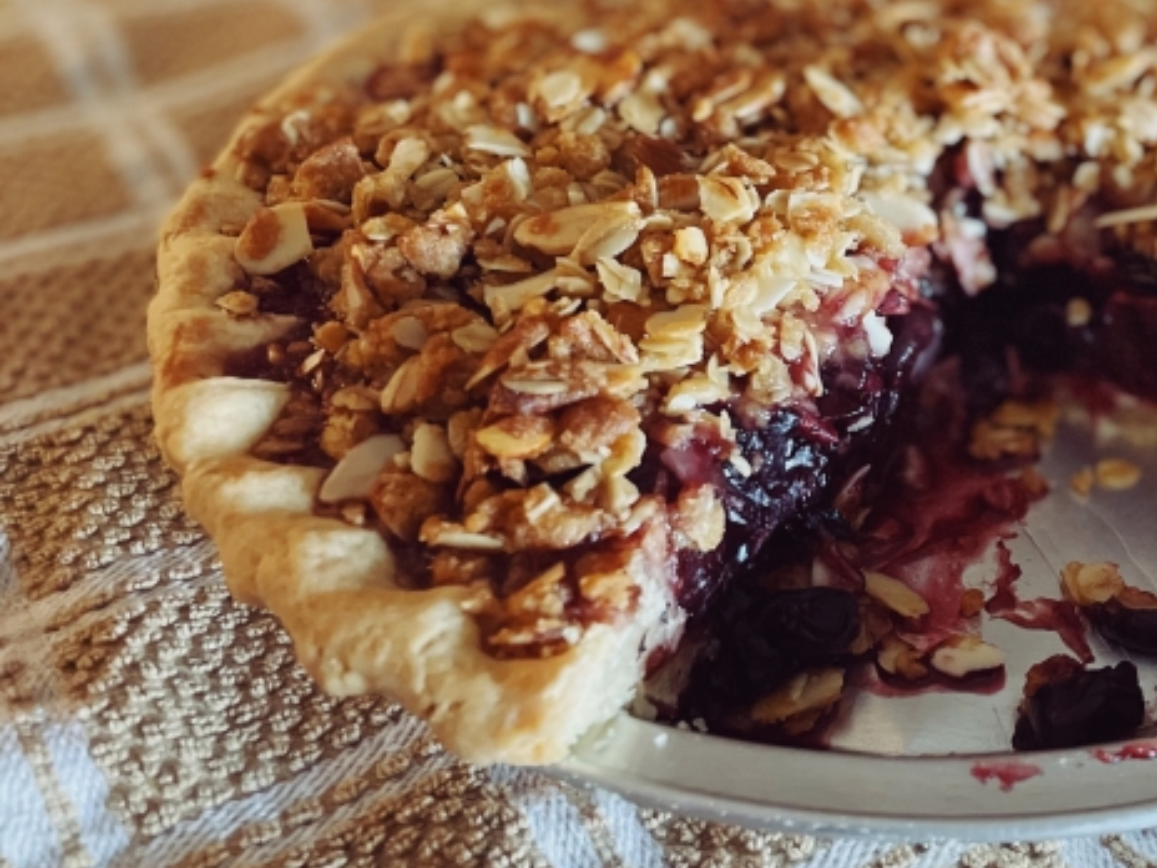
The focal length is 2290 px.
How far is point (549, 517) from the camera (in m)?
0.337
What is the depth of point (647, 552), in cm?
34.3
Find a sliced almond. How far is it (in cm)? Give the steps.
Pixel: (801, 697)
Edges: (754, 717), (844, 677)
Apparent size = √((844 - 754)² + (717 - 677)²) = 98 px
Actual size ≈ 1.5 cm
Depth = focal length × actual size / apparent size = 2290 × 1.5 / 98 = 35.1 cm
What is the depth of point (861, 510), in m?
0.392
